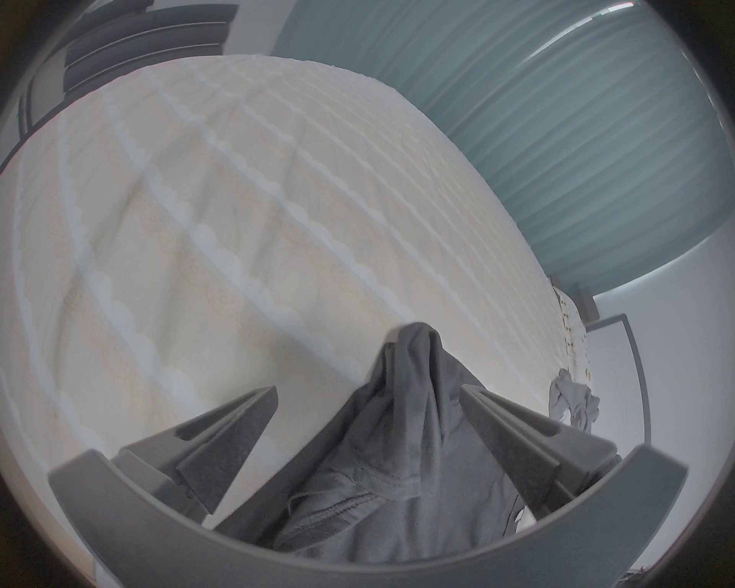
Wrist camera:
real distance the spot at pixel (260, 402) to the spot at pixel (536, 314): 70.7 cm.
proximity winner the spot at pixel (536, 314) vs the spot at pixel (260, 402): The spot at pixel (260, 402).
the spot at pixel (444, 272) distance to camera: 25.1 cm.
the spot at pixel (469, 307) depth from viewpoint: 25.9 cm.
